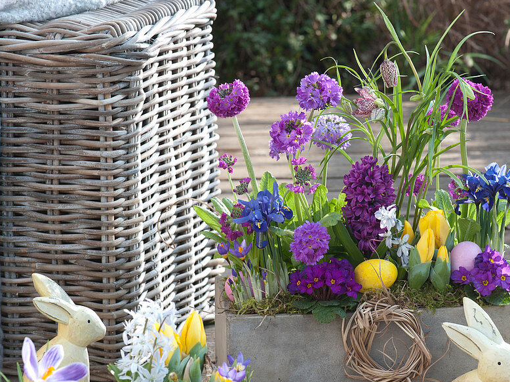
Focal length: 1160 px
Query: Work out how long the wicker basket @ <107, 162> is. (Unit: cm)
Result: approximately 55.1 centimetres
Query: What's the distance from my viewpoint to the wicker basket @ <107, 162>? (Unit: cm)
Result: approximately 167.0 centimetres
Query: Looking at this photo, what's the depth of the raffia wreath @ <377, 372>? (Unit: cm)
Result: approximately 159.1 centimetres
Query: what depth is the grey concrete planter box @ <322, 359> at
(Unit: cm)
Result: approximately 161.6 centimetres
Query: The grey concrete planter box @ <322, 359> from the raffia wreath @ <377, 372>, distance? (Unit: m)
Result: approximately 0.081 metres
